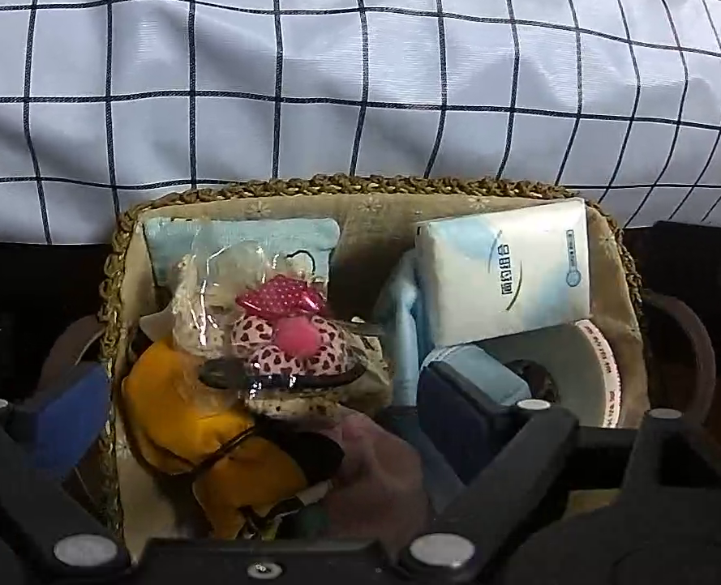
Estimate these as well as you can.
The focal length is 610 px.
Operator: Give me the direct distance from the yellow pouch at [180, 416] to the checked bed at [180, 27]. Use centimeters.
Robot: 14.5cm.
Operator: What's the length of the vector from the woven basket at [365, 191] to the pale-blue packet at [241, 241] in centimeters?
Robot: 6.0cm.
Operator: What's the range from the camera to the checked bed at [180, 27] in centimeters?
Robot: 21.0cm.
